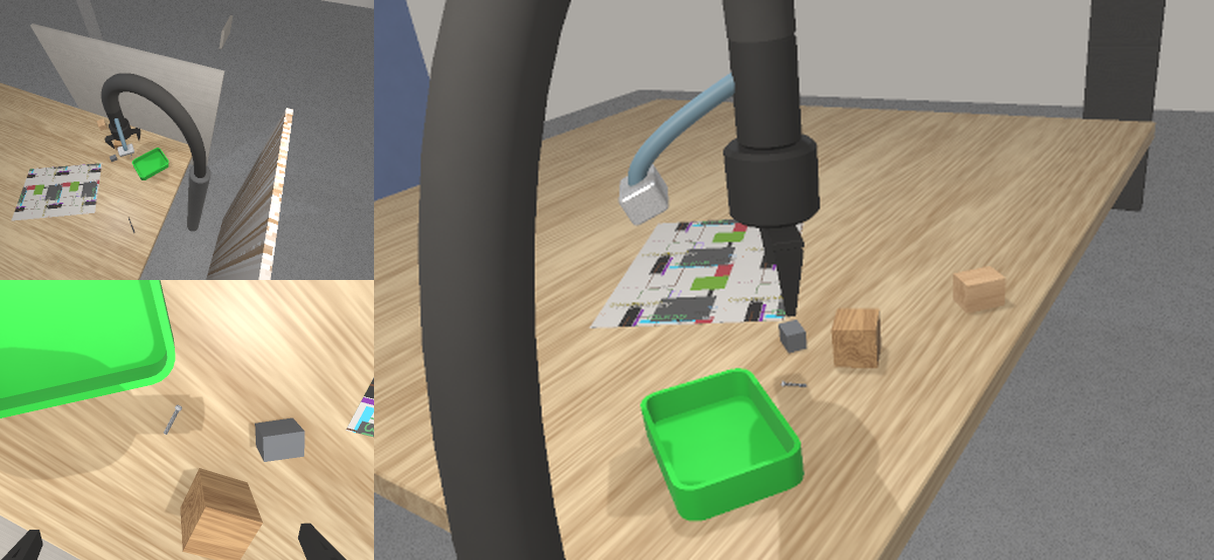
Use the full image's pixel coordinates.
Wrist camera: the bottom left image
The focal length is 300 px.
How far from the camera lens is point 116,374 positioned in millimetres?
180

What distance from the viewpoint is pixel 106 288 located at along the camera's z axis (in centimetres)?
16.2

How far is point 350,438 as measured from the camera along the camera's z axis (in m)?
0.221

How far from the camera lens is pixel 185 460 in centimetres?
22.1

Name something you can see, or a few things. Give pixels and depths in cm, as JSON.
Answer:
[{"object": "block", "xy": [219, 518], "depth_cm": 19.5}, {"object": "bolt", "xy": [173, 418], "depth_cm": 20.1}, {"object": "tray", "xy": [29, 301], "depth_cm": 16.2}]

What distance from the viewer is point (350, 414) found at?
21.3 centimetres

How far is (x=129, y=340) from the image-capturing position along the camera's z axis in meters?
0.176

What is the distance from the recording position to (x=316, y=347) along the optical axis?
0.620 feet

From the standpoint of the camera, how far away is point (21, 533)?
63.3 centimetres
